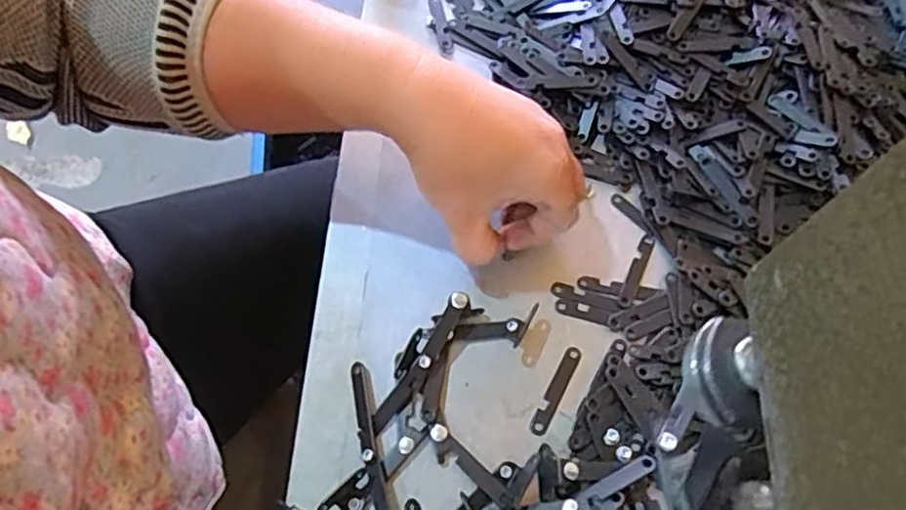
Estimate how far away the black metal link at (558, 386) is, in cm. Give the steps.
Endpoints: (576, 348), (534, 435)
Actual size ≈ 5.1 cm
Size in the image = sqrt((576 - 534)^2 + (435 - 348)^2) = 97 px
Focal length ≈ 680 px
Distance = focal length * actual size / size in the image = 680 * 5.1 / 97 = 35.8 cm
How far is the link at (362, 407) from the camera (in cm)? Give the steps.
Endpoints: (358, 361), (371, 462)
Actual size ≈ 5.1 cm
Size in the image = sqrt((371 - 358)^2 + (462 - 361)^2) = 102 px
Distance = focal length * actual size / size in the image = 680 * 5.1 / 102 = 34.0 cm
